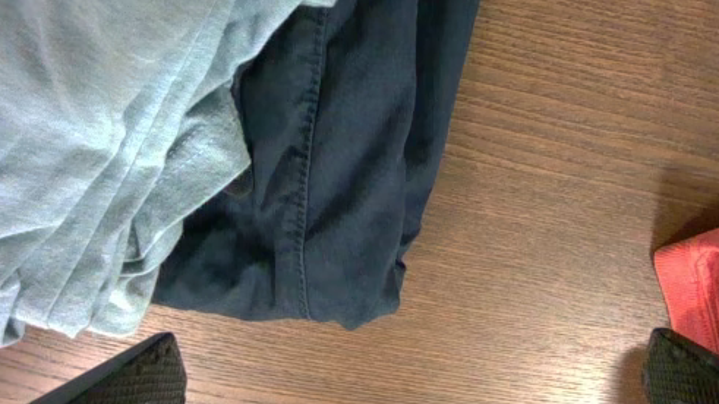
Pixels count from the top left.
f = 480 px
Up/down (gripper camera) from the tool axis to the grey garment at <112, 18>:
Up
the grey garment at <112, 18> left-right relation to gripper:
Left
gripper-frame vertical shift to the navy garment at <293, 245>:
Down: 2.7 cm
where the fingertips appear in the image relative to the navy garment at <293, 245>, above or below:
Below
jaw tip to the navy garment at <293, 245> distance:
9.9 cm
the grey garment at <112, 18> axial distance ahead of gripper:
5.5 cm
